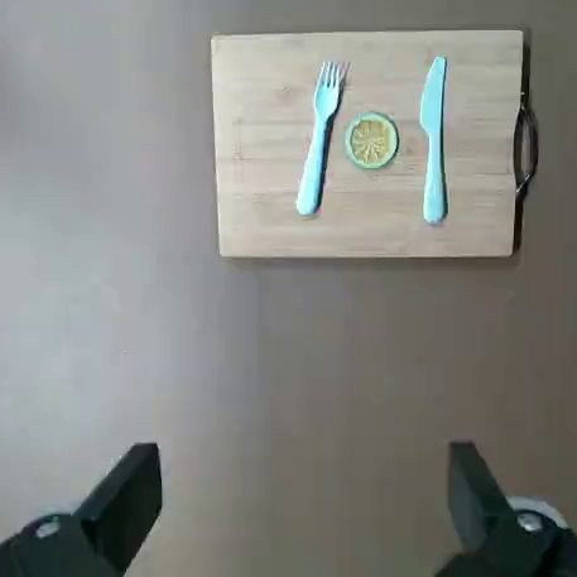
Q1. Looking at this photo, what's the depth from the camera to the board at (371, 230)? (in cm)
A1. Roughly 55.1 cm

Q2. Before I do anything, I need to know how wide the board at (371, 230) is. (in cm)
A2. Roughly 24.0 cm

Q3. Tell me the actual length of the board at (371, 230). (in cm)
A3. Roughly 35.6 cm

